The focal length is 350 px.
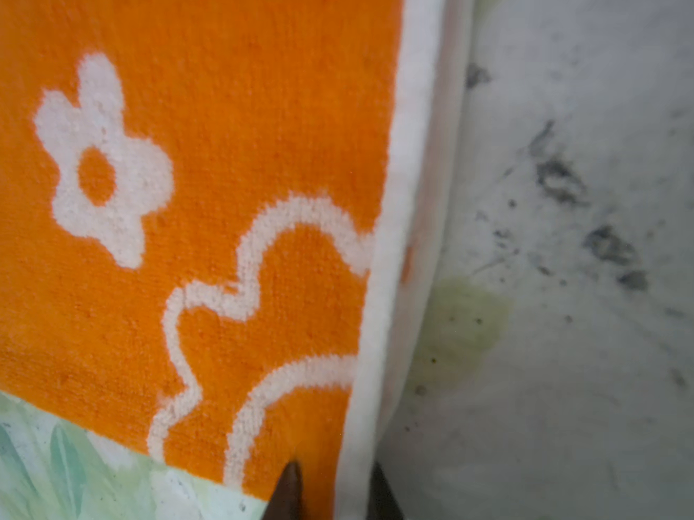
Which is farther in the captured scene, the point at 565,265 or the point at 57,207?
the point at 57,207

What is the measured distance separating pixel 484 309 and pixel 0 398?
0.770 ft

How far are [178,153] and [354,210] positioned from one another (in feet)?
0.152

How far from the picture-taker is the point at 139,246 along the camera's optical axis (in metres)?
0.096

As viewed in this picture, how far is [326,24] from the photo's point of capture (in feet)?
0.219

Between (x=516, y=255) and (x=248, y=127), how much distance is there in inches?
2.37

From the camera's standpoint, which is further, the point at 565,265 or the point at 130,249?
the point at 130,249

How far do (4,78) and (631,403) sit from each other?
0.567 ft

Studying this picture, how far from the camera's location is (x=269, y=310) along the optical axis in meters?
0.084

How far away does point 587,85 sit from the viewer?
0.061m

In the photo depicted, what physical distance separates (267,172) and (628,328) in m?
0.075

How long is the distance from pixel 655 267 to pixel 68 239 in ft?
0.478

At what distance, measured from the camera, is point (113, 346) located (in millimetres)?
109

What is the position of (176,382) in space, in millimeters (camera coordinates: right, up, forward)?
(-51, -34, 101)

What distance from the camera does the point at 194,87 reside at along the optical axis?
79 millimetres

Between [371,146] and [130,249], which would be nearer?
[371,146]

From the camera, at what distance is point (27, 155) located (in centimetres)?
10.4

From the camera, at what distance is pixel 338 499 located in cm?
8.3

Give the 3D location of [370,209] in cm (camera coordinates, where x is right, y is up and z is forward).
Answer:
(0.4, 0.9, 7.1)

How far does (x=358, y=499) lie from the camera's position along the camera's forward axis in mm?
80

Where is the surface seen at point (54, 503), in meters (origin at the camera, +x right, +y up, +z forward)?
(-0.155, -0.121, 0.174)
